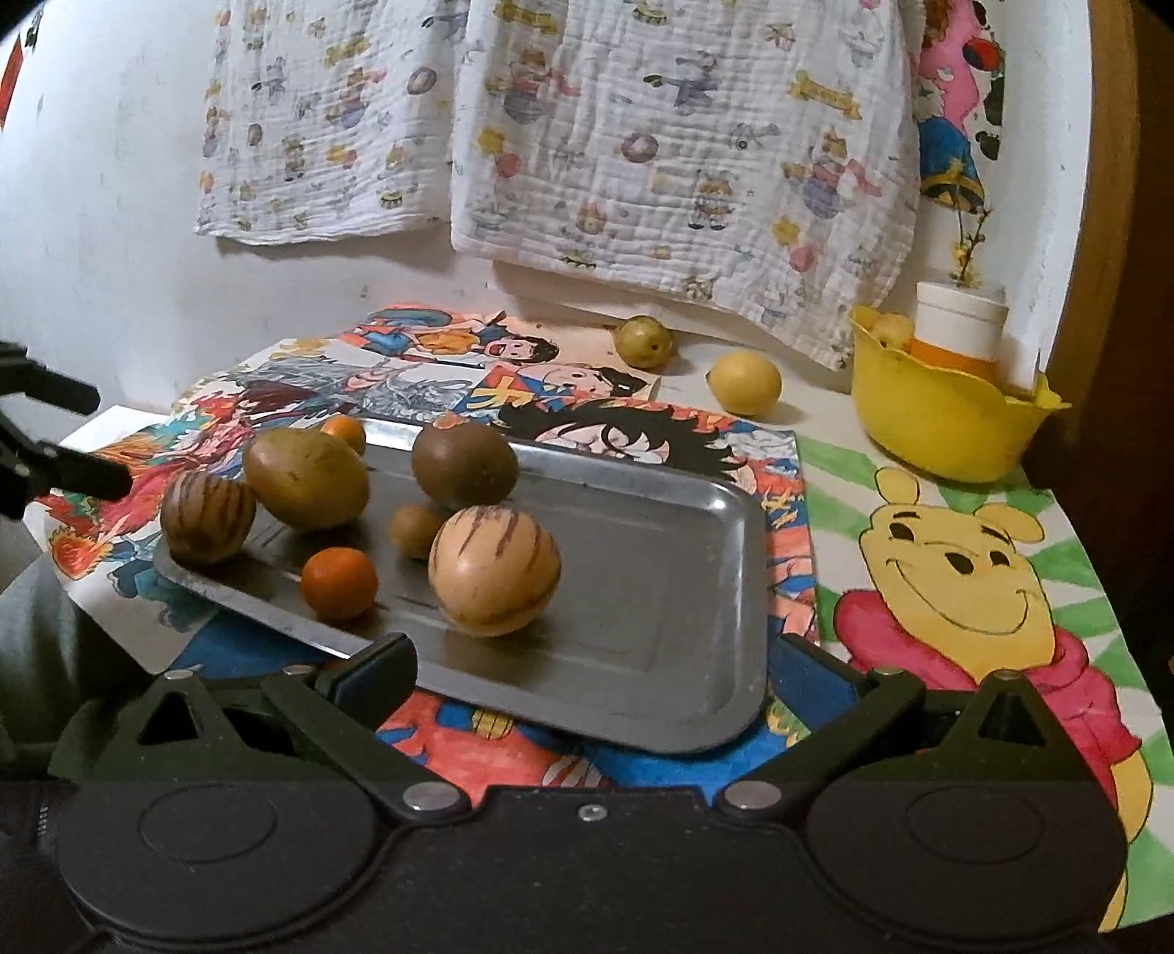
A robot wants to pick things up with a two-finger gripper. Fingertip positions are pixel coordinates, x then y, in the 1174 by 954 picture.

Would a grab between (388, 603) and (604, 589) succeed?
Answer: Yes

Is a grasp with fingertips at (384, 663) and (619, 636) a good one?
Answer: No

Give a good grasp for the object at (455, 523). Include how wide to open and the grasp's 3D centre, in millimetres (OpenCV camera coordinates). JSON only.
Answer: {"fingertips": [[400, 575], [593, 610]], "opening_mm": 83, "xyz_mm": [-41, 36, 220]}

